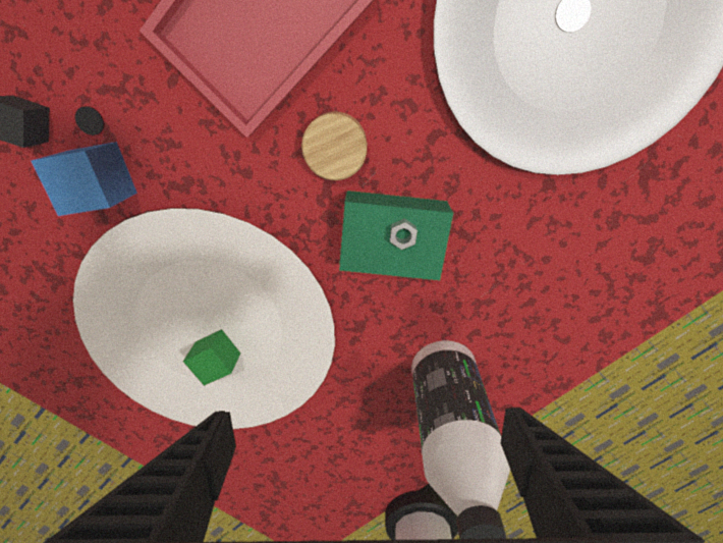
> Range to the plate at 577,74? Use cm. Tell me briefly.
From the lens, the plate at 577,74 is about 31.4 cm away.
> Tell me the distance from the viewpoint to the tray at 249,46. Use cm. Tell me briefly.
The camera is separated from the tray at 249,46 by 31.3 cm.
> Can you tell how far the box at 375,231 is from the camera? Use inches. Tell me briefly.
The distance from the camera to the box at 375,231 is 13.3 in.
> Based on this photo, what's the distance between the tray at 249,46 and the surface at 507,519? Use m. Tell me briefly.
The 3D distance between the tray at 249,46 and the surface at 507,519 comes to 2.122 m.
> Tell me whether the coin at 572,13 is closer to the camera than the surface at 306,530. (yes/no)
Yes.
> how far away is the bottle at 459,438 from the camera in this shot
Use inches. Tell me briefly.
From where the picture was taken, the bottle at 459,438 is about 12.3 in away.
